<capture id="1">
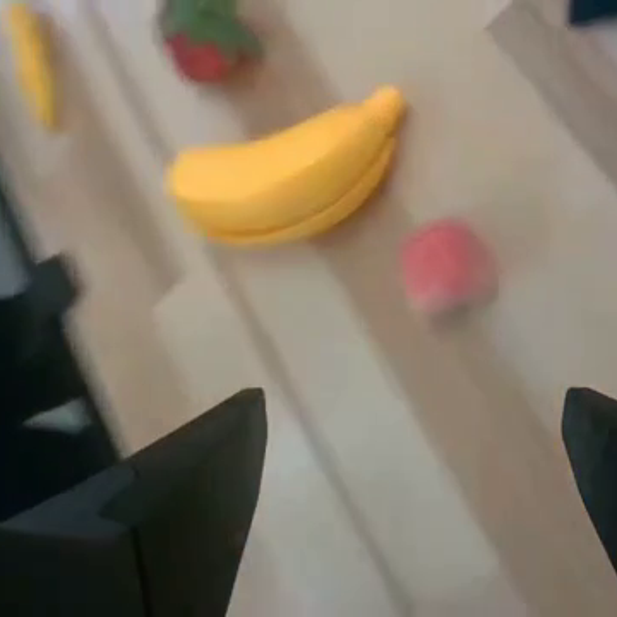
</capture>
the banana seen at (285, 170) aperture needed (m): 0.036
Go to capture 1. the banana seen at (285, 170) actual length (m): 0.079
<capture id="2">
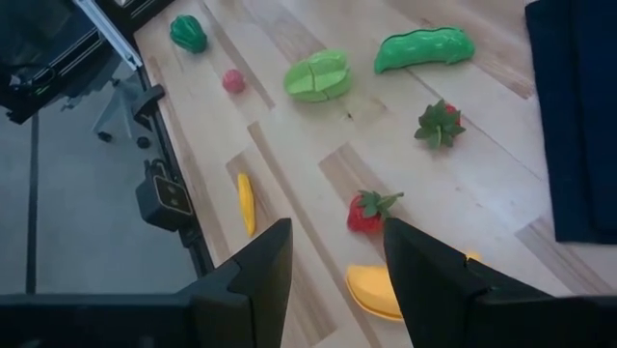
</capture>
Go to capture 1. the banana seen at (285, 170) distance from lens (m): 0.173
